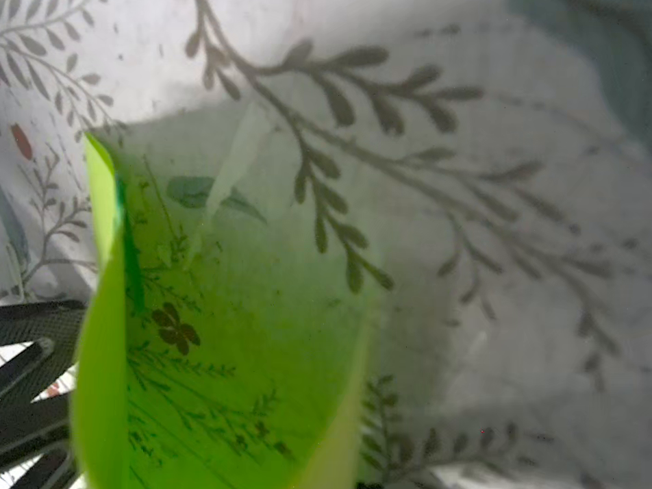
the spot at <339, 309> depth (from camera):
87mm
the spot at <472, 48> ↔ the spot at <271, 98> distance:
31mm
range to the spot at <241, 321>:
100mm
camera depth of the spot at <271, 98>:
77mm
